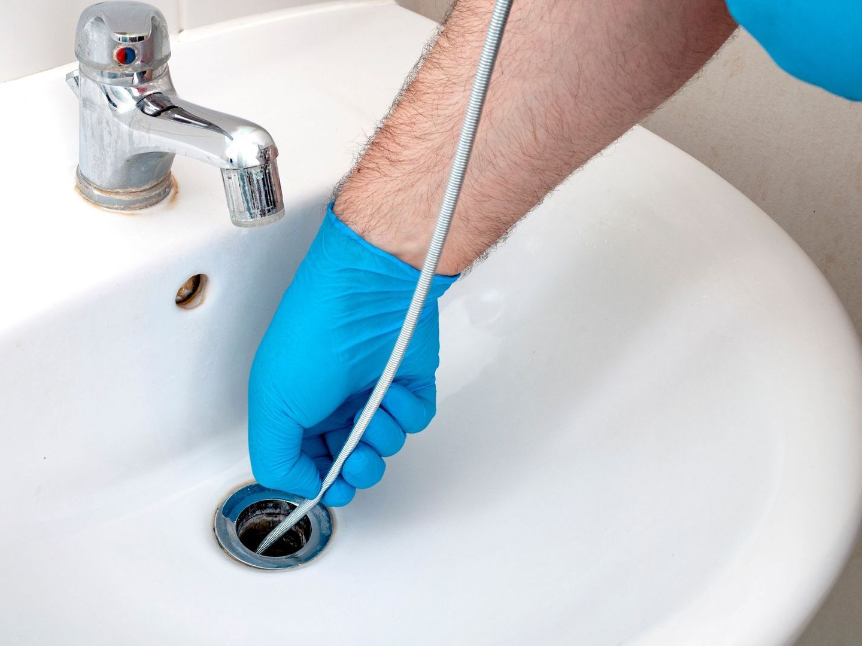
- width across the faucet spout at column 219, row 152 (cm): 2.7
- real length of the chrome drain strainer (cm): 6.8
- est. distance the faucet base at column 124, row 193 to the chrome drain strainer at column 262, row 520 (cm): 21.3
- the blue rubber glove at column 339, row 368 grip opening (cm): 10.0
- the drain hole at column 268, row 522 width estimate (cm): 4.5
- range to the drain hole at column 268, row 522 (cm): 81.0
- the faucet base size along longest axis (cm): 4.9
